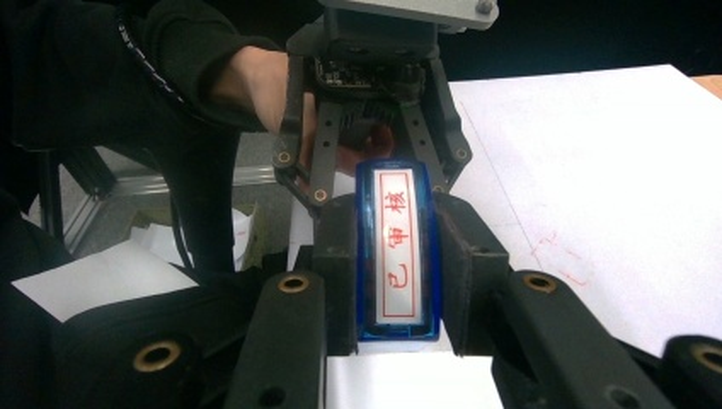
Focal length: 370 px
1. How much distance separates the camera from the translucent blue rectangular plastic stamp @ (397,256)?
about 0.087 m
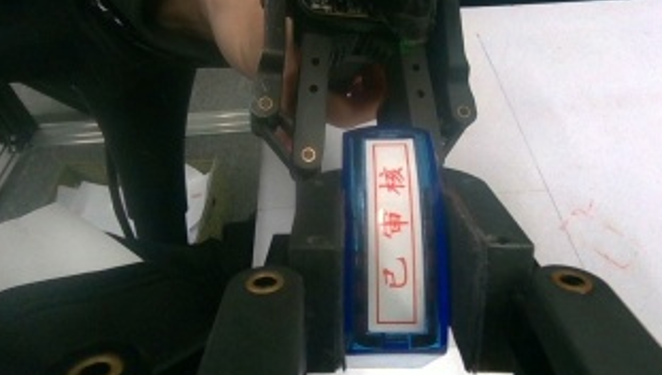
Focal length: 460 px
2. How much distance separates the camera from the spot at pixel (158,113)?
about 0.409 m
